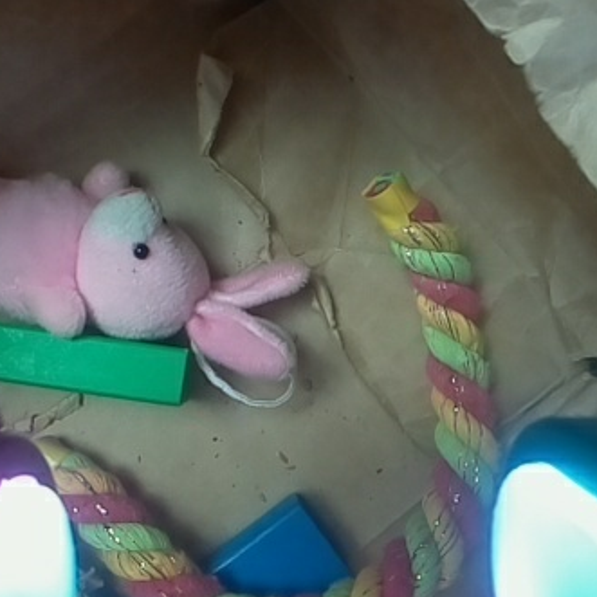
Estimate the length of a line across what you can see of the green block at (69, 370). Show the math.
Actual span ≈ 1.5 cm
Edge pixels: (67, 389), (73, 339)
Span in the image = sqrt((73 - 67)^2 + (389 - 339)^2) = 50 px
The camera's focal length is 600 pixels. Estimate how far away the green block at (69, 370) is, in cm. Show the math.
Depth = focal length * actual span / span in the image = 600 * 1.5 / 50 = 18.0 cm
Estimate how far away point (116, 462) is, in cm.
19.5
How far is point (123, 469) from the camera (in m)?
0.194
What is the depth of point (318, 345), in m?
0.203
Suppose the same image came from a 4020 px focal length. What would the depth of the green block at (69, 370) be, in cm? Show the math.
Depth = focal length * actual span / span in the image = 4020 * 1.5 / 50 = 120.6 cm
